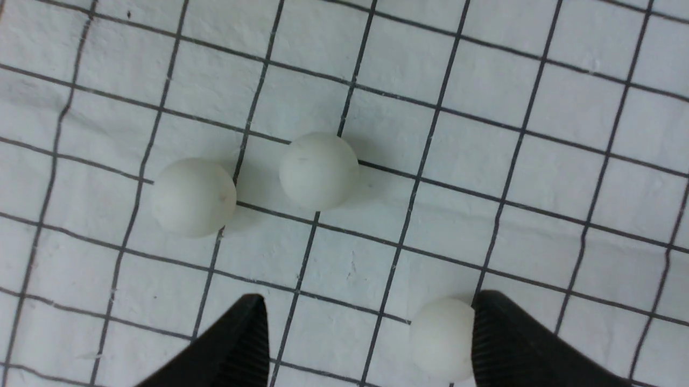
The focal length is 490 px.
- Is the camera more than 20 cm away from the point at x=529, y=142?
= Yep
- Report the depth value at the point at x=29, y=88. I need it in centimeters. Just the number.
= 26.3
- Please estimate how far the point at x=391, y=246 lies from the point at x=29, y=88. I need it in centimeters. Just the number.
= 21.4
- How far into the scene is the point at x=679, y=254, counting from the camera? I need it in centimeters. Just the number.
= 27.4
- How far apart, point to point, are the point at x=90, y=345 and the point at x=339, y=366? I need it in centimeters. Just the number.
= 13.8
- Depth of the point at x=408, y=136 from the viewer? I need it in centimeters. Just the number.
= 26.6
- What's the range from the camera to the point at x=90, y=345? I need it in centimeters. Just the number.
= 27.0
